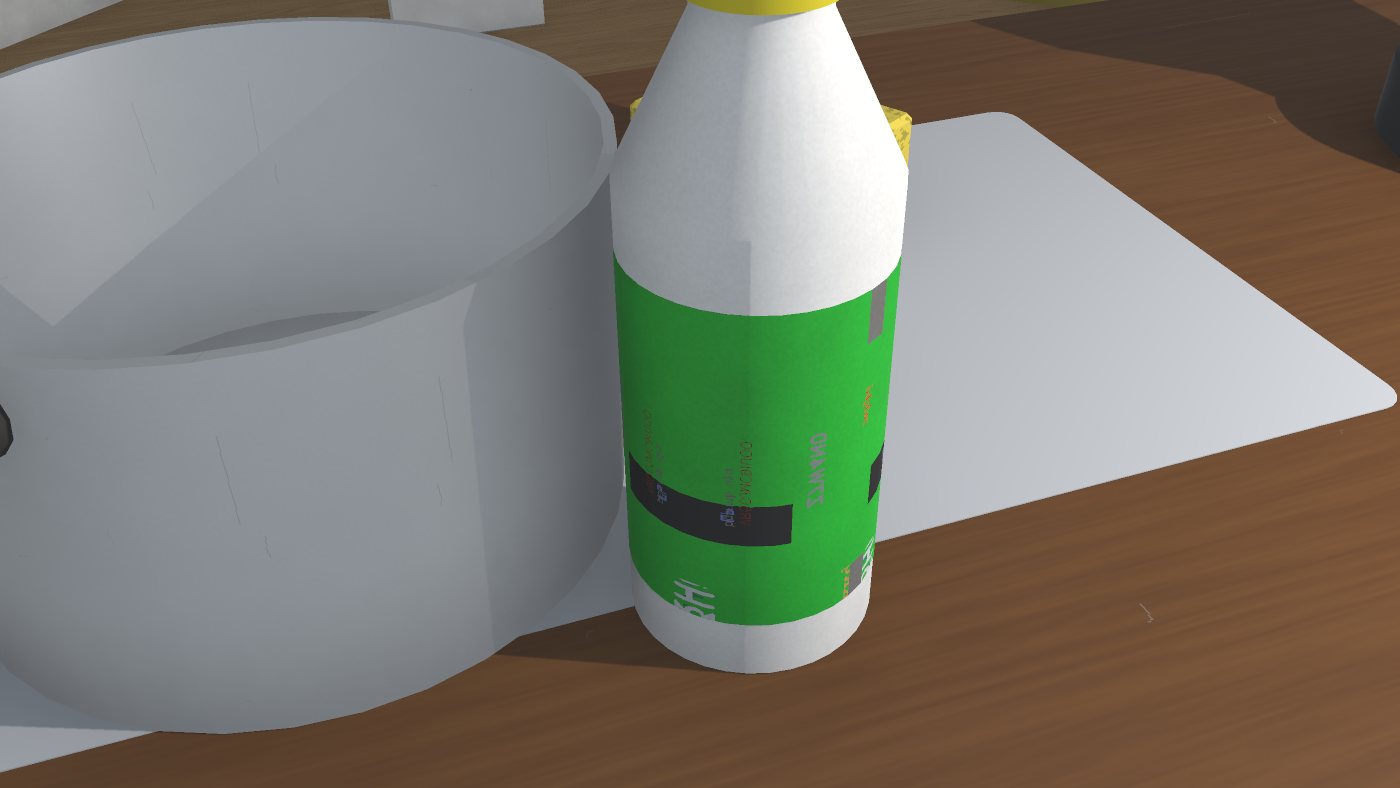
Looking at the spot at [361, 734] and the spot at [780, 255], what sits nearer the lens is the spot at [780, 255].
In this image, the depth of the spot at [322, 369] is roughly 22.7 cm.
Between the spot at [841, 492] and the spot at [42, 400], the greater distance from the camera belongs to the spot at [841, 492].
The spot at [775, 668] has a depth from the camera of 28.5 cm.
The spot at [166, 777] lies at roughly 26.5 cm from the camera.
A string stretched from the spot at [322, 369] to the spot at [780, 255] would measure 8.2 cm.
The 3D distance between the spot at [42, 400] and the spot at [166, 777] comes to 8.9 cm.
